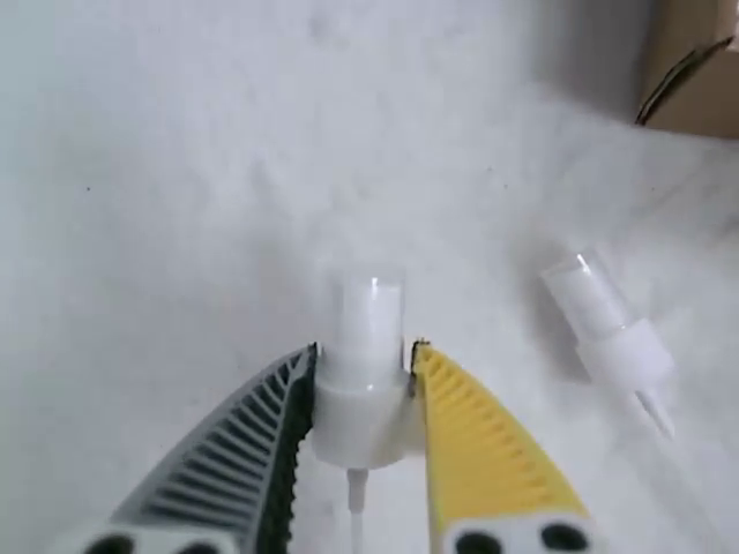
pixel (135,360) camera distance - 192 mm
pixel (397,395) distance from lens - 121 mm
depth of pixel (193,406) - 186 mm
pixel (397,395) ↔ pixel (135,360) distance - 117 mm
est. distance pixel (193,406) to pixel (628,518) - 146 mm
